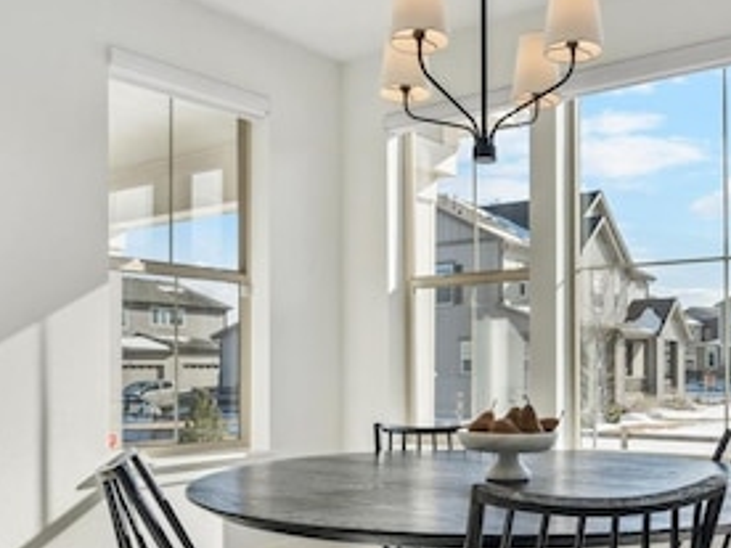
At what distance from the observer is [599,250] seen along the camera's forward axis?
4152 mm

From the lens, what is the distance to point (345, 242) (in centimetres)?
516

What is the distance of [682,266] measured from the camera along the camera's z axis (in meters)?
3.85

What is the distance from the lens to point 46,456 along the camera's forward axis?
3.69 m

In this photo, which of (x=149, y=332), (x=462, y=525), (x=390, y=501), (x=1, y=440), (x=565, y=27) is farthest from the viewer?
(x=149, y=332)

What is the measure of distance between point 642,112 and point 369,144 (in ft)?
5.39

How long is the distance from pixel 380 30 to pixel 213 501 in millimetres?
3351

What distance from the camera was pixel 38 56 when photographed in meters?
3.85

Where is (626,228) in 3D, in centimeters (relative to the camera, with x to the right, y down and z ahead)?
(126, -21, 406)

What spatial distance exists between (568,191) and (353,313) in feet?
4.92

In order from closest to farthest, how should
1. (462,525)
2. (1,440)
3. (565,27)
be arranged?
(462,525)
(565,27)
(1,440)

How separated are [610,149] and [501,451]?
7.98ft

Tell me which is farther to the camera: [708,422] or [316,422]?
[316,422]

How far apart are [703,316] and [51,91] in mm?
2961

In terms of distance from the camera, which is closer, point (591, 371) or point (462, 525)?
point (462, 525)

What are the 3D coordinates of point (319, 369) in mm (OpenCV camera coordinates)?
(-249, 557, 4967)

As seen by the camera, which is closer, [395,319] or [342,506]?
[342,506]

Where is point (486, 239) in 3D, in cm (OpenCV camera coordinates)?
(66, -18, 461)

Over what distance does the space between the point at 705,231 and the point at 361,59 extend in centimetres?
230

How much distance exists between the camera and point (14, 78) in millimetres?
3765

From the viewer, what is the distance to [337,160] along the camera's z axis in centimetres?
521

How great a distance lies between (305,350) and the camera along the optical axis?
490 centimetres

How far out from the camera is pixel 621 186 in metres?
4.10
